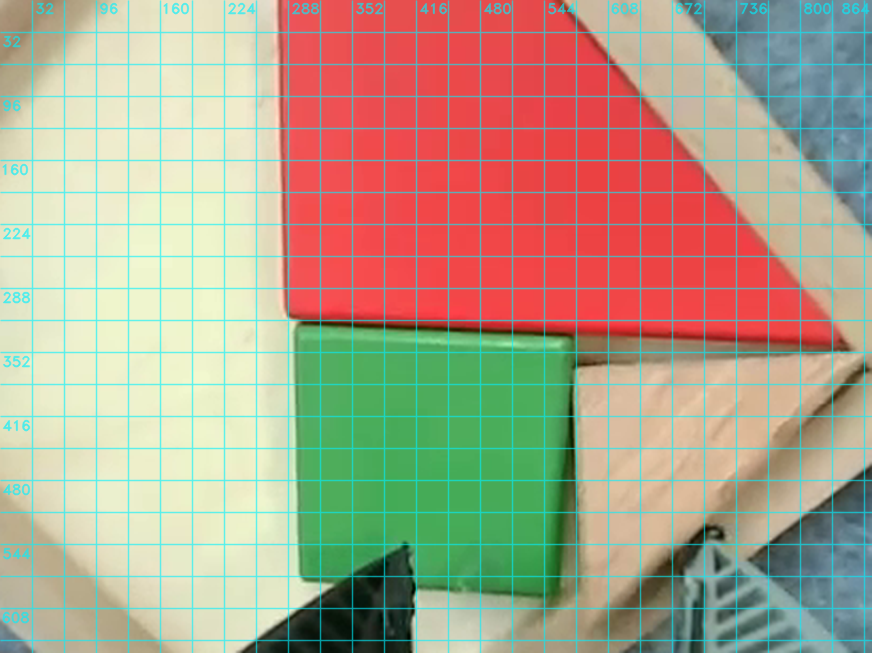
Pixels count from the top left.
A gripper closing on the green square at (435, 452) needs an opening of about 36 millimetres.
